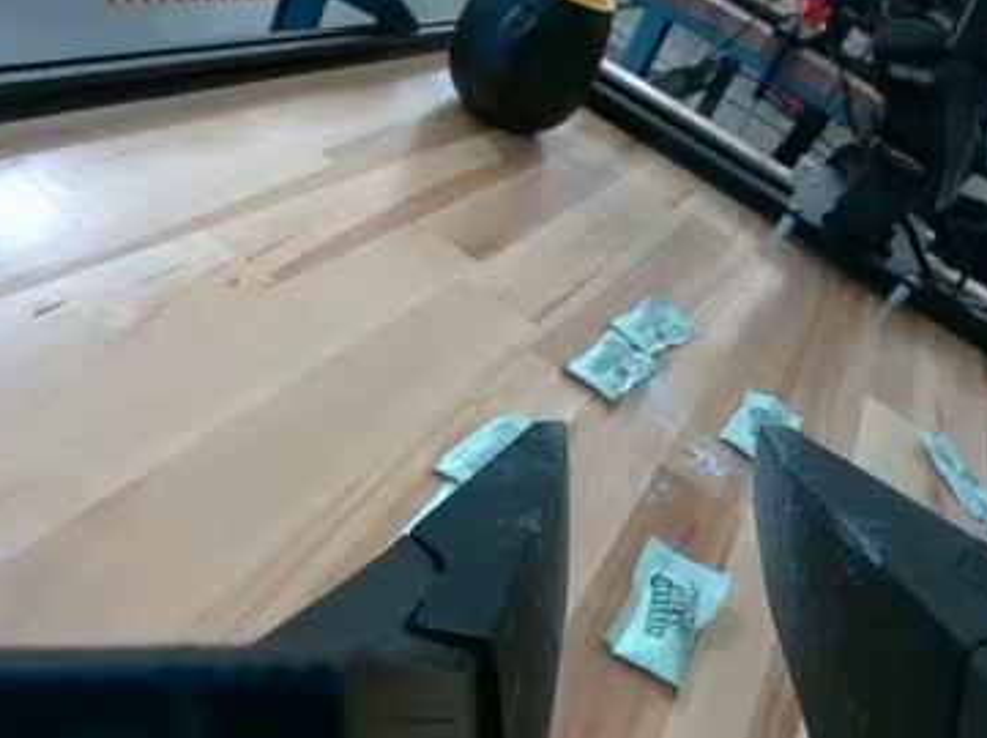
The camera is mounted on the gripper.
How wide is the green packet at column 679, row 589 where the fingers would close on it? 0.028 m.
